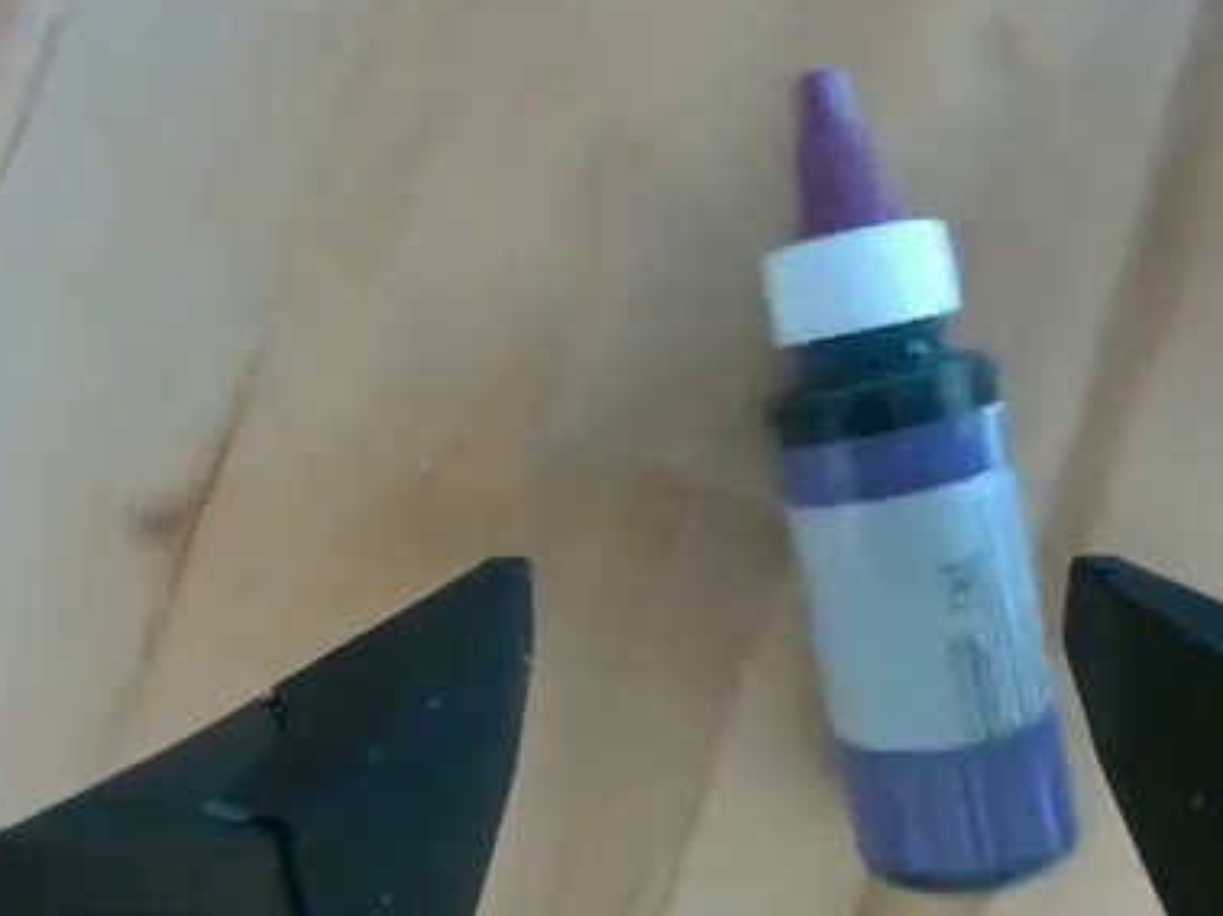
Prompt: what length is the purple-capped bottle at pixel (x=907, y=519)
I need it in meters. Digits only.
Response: 0.128

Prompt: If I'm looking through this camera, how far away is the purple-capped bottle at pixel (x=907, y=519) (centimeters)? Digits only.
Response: 15.0

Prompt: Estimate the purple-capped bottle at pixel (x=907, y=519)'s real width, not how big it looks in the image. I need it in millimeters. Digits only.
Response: 33

